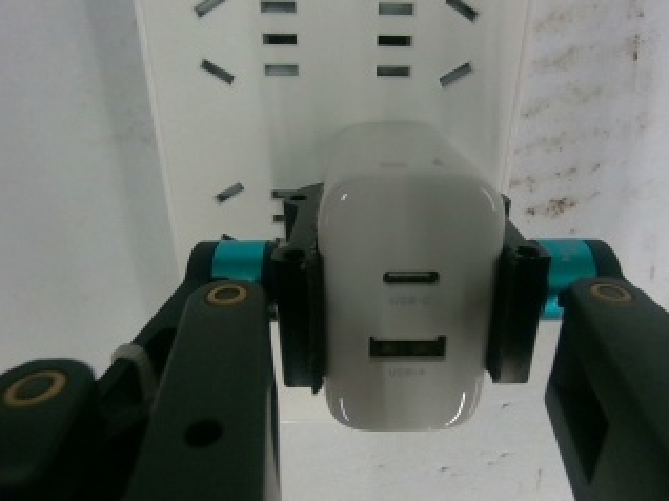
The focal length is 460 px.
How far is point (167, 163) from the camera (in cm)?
11.1
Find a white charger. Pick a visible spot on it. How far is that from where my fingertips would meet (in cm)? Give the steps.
Where the fingertips would meet: at (391, 274), depth ≈ 11.2 cm
White charger: at (413, 207), depth ≈ 6.5 cm
Ahead = object depth - fingertip depth = 6.5 - 11.2 = -4.7 cm
Right of the fingertips ≈ -0.1 cm
Down from the fingertips ≈ -1.2 cm
Total distance = sqrt(ahead^2 + right^2 + down^2) = sqrt((-4.7)^2 + (-0.1)^2 + (-1.2)^2) = 4.9 cm
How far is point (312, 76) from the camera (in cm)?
10.3
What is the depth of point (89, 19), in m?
0.123
